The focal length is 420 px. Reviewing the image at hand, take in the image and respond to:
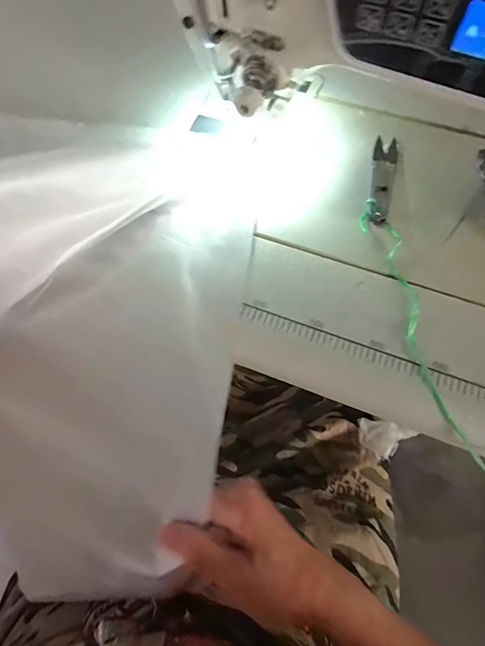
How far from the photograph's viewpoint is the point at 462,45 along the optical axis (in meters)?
0.214

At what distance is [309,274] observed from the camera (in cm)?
35.5

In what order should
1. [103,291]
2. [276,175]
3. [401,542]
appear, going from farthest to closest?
[401,542]
[276,175]
[103,291]

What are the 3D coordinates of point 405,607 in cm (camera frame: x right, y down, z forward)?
(29.4, 51.3, 75.8)

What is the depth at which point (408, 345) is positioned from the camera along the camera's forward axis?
326mm

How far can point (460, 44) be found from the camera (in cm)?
21.4

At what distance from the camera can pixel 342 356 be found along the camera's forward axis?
0.328 metres

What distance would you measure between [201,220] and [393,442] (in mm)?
336

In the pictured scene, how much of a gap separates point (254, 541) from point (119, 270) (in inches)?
9.12

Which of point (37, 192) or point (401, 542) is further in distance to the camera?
point (401, 542)

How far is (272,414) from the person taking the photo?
1.889 feet

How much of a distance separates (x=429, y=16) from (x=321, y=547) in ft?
1.407

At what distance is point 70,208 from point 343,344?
23.9cm

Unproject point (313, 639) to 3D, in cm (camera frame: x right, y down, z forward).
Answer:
(6.1, 26.9, 35.7)

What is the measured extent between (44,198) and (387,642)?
1.257ft

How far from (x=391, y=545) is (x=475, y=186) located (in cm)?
37.1

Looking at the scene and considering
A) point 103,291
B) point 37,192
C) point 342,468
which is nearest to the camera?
point 37,192

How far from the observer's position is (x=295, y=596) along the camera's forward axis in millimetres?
259

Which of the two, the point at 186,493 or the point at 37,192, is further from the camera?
the point at 37,192

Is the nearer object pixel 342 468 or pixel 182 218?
pixel 182 218

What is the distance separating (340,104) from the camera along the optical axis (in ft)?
1.367

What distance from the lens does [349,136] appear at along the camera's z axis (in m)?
0.398

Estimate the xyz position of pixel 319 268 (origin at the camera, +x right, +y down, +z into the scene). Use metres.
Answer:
(0.065, -0.046, 0.355)
